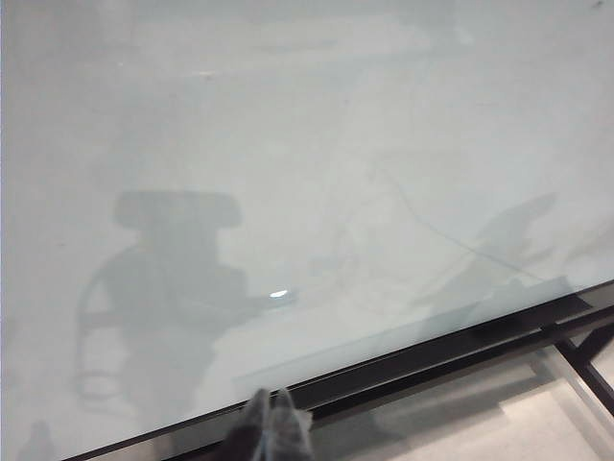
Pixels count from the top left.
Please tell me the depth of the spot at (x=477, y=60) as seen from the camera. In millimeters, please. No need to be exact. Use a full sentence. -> By my estimate, the spot at (x=477, y=60) is 327mm from the camera.
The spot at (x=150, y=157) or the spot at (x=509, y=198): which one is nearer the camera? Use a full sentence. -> Between the spot at (x=150, y=157) and the spot at (x=509, y=198), the lens is nearest to the spot at (x=150, y=157).
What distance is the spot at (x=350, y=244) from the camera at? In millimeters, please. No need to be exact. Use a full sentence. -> The camera sees the spot at (x=350, y=244) at a depth of 422mm.
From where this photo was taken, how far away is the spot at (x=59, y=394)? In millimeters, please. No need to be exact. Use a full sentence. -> From the lens, the spot at (x=59, y=394) is about 409mm away.
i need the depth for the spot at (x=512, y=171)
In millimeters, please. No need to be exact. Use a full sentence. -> The camera is separated from the spot at (x=512, y=171) by 441mm.
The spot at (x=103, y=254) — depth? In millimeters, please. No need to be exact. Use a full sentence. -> The spot at (x=103, y=254) lies at roughly 322mm from the camera.
